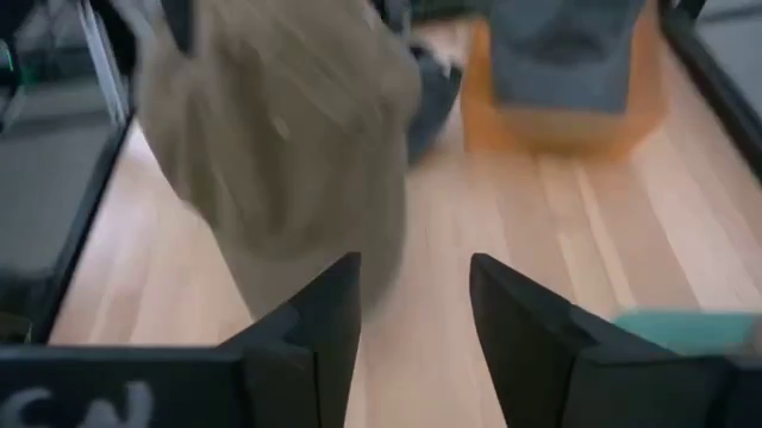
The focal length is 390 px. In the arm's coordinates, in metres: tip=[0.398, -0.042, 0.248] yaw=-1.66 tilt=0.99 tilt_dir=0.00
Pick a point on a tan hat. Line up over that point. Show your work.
Tan hat: at (274, 142)
Where the gripper would land: (433, 413)
Gap right in the image ≈ -0.056 m
Gap up in the image ≈ 0.070 m
Image right, in the arm's axes = (cos(yaw), sin(yaw)) = (cos(-1.66), sin(-1.66)) = (-0.089, -0.996)
Image up, in the arm's axes = (-sin(yaw), cos(yaw)) = (0.996, -0.089)
Move = gap right × image right + gap up × image up = -0.056 × (-0.089, -0.996) + 0.070 × (0.996, -0.089) = (0.075, 0.050) m
New position = tip + move = (0.398, -0.042) + (0.075, 0.050) = (0.473, 0.008) m
Length of the move = √(0.075² + 0.050²) = 0.090 m
Lined up before the move (within 0.02 m)? 0.090 ≥ 0.02, so no
